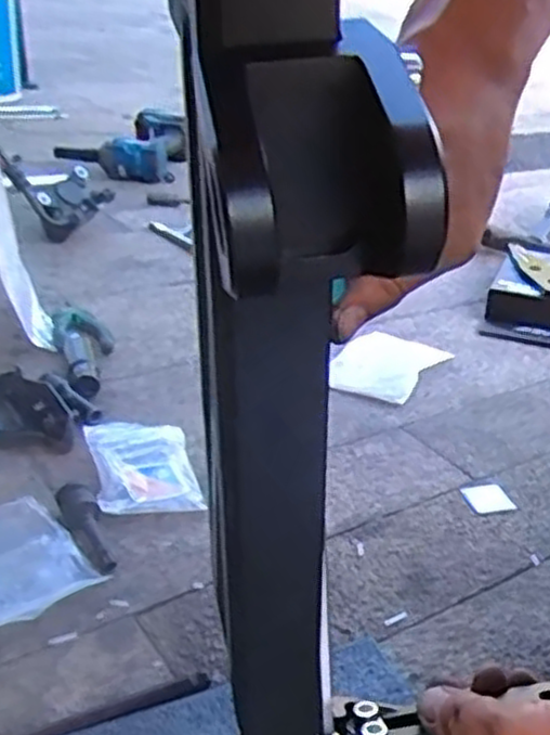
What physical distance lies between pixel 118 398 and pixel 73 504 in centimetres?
17.6

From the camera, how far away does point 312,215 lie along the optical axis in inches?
6.63

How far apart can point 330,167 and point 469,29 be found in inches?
6.05

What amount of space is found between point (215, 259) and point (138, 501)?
45.3 cm

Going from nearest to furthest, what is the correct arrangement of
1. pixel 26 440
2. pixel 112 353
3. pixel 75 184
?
1. pixel 26 440
2. pixel 112 353
3. pixel 75 184

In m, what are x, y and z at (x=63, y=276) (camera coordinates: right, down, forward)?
(-0.235, -0.099, 0.955)

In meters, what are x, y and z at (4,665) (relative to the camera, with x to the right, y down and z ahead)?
(-0.155, 0.171, 0.473)

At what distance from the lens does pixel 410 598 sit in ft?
1.74

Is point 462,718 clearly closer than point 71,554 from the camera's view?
Yes

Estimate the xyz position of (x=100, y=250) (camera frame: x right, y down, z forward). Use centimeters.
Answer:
(-21.2, -14.0, 104.6)

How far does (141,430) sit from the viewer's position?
2.195ft

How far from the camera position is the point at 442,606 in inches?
20.61

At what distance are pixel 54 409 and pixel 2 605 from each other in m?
0.20

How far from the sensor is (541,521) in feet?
1.98

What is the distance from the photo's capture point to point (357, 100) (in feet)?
0.52

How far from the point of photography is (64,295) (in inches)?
36.08

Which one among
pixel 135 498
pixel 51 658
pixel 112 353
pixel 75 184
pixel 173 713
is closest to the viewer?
pixel 173 713

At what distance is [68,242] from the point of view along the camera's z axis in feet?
3.47

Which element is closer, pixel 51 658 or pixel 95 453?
pixel 51 658

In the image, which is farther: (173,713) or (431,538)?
(431,538)

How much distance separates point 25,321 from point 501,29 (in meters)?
0.60

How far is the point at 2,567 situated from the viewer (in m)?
0.54

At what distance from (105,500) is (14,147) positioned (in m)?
0.99
